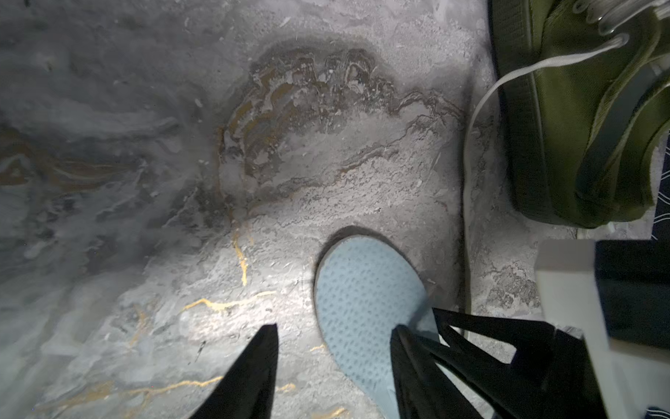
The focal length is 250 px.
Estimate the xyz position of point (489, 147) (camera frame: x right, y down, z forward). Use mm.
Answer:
(137, -52, 217)

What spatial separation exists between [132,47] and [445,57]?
0.191m

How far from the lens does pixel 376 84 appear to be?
0.159 meters

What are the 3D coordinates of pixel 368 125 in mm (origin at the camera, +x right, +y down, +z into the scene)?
(22, -52, 161)

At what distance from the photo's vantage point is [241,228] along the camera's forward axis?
0.135 m

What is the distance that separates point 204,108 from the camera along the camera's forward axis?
0.390 feet

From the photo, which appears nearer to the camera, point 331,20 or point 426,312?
point 331,20

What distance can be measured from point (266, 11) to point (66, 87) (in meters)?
0.092

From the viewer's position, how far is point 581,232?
1.036 feet

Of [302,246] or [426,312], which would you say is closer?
[302,246]

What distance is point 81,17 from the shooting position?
96 millimetres

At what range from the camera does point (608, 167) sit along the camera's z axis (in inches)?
8.23

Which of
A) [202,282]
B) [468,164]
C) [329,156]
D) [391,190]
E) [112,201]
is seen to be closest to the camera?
[112,201]

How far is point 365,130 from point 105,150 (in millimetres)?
133

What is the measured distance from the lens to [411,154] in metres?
0.180

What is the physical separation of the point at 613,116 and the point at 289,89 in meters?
0.246

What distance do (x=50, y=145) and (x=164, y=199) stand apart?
42 mm

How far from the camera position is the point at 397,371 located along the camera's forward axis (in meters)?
0.089

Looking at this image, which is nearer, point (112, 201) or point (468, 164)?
point (112, 201)

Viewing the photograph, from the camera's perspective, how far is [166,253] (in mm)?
121

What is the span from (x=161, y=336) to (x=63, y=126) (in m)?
0.098

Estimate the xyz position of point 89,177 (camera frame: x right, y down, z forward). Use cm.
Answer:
(-10.4, -1.3, 10.4)

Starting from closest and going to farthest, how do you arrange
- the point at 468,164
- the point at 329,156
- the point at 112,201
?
the point at 112,201
the point at 329,156
the point at 468,164
